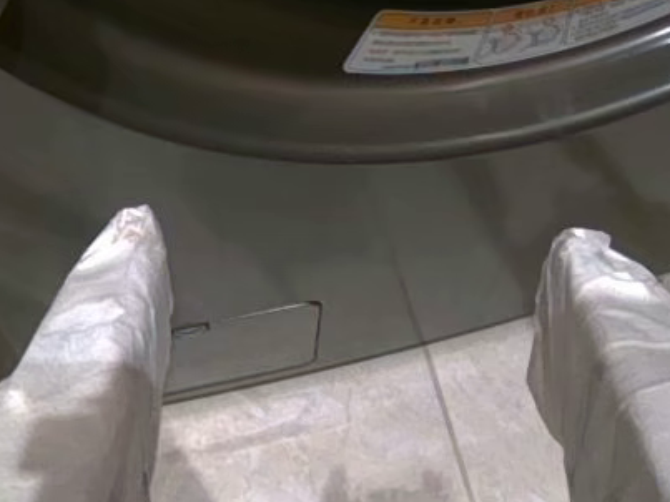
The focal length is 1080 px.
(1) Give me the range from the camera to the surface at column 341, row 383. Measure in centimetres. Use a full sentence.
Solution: The estimated depth of the surface at column 341, row 383 from the camera is 79.1 cm.
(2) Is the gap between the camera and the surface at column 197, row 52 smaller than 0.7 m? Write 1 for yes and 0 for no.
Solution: 1
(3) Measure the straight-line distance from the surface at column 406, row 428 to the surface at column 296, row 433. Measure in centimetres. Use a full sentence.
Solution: The surface at column 406, row 428 and the surface at column 296, row 433 are 7.9 cm apart.
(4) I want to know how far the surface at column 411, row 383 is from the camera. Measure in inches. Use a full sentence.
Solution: The surface at column 411, row 383 has a depth from the camera of 31.3 in.
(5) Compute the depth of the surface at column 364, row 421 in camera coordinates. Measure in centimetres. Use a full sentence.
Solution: The surface at column 364, row 421 is at a depth of 77.9 cm.
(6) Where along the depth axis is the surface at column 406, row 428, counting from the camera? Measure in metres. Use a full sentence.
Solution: Along the camera's viewing axis, the surface at column 406, row 428 is 0.779 m out.
